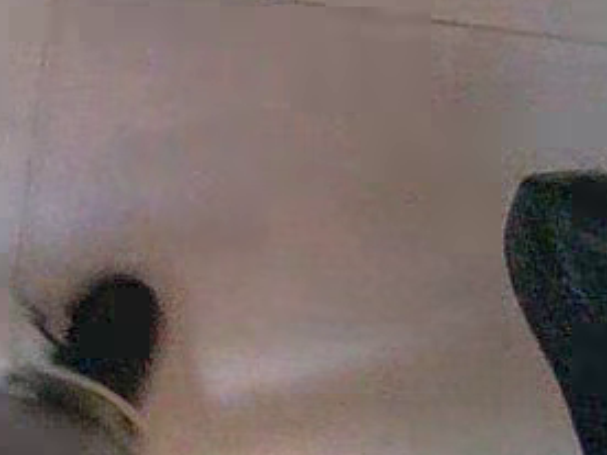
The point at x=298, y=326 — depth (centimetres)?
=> It's about 64.7 centimetres away.
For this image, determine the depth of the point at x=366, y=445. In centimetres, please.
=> 65.9 centimetres or so.
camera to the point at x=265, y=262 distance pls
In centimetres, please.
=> Approximately 64.1 centimetres.
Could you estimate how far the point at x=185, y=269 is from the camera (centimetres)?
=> Approximately 63.2 centimetres.
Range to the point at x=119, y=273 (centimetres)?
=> Depth: 62.5 centimetres.
